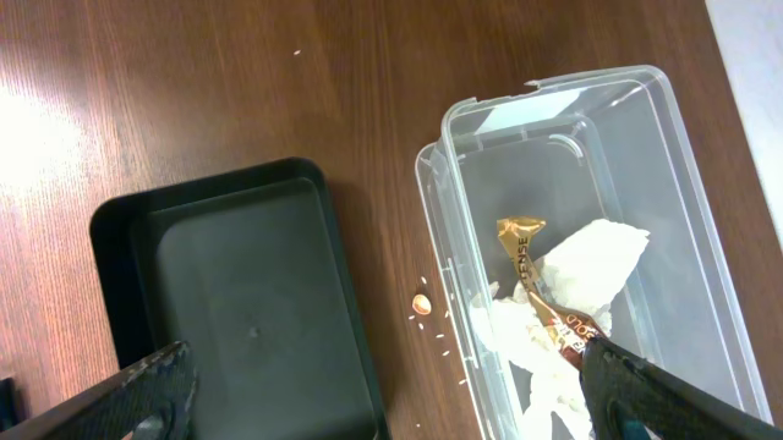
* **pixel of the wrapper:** <529, 263>
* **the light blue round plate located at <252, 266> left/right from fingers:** Not found
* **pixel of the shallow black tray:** <245, 306>
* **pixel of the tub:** <685, 232>
